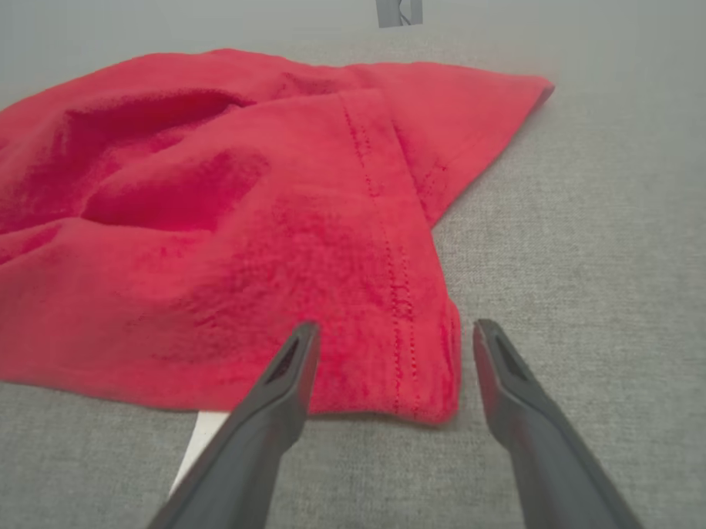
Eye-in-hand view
Q1. How far is pixel [244, 76] from me, looking through this camera?
A1. 8.0 in

Q2. Estimate the distance from the camera to pixel [425, 339].
A2. 4.4 in

Q3. For my depth test, please say which of pixel [298, 298] and pixel [58, 114] is the farther object.
A3. Pixel [58, 114]

